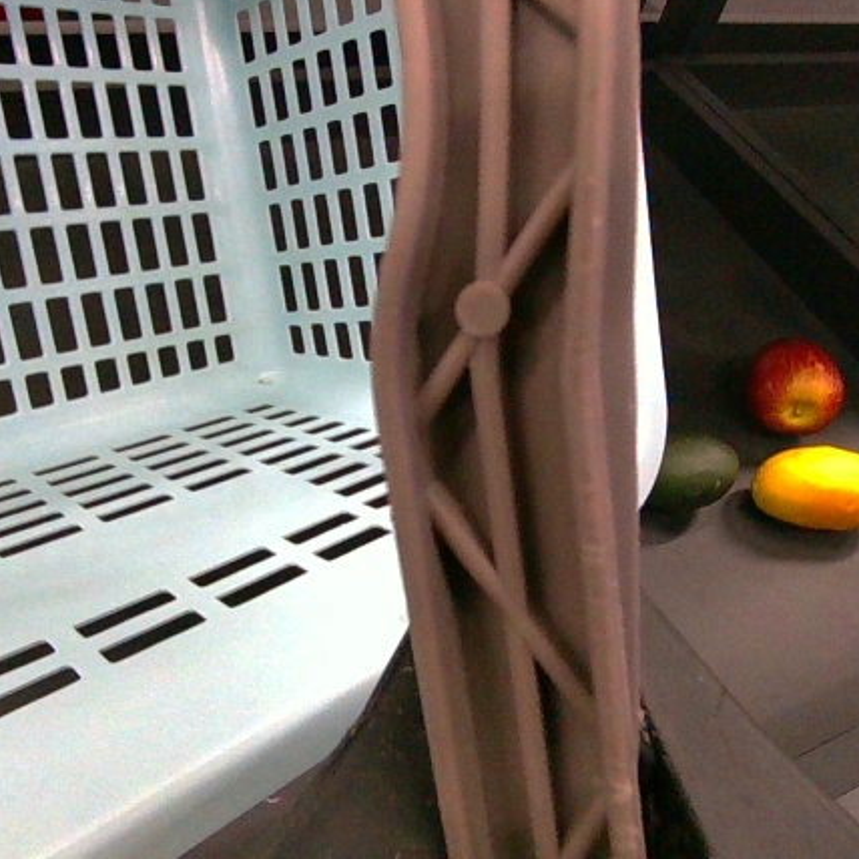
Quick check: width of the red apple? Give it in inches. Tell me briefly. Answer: Somewhere near 3.2 in.
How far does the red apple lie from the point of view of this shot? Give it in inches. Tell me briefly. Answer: That's 26.7 in.
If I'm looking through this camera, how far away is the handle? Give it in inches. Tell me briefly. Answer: Roughly 2.8 in.
